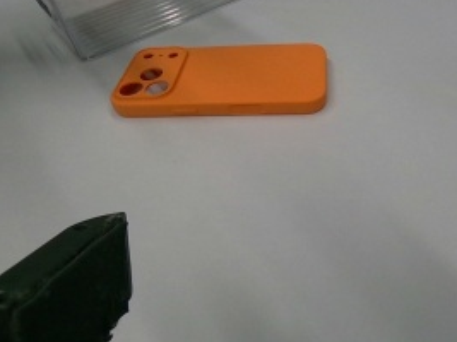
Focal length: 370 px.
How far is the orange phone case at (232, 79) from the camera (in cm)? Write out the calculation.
Actual size ~ 14.8 cm
Edges: (120, 81), (325, 78)
Size in pixels = sqrt((325 - 120)**2 + (81 - 78)**2) = 205 px
Distance = focal length * actual size / size in pixels = 370 * 14.8 / 205 = 26.7 cm
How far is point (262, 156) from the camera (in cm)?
22.9
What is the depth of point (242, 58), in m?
0.28
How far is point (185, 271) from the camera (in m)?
0.18
